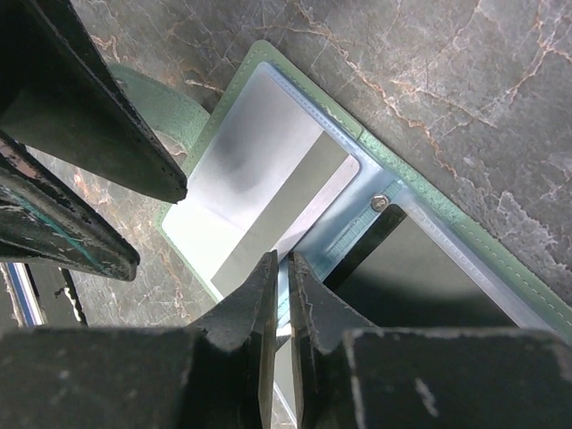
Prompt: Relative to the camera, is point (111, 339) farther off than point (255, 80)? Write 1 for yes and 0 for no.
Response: 0

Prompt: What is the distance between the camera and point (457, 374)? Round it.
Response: about 3 centimeters

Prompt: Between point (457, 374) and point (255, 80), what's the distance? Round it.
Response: about 14 centimeters

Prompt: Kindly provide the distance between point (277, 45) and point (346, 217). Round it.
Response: about 7 centimeters

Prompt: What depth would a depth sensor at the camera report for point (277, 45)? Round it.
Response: about 15 centimeters

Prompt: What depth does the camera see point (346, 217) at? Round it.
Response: about 14 centimeters

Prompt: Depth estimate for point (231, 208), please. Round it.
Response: about 16 centimeters

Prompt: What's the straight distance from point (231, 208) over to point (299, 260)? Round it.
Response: about 4 centimeters

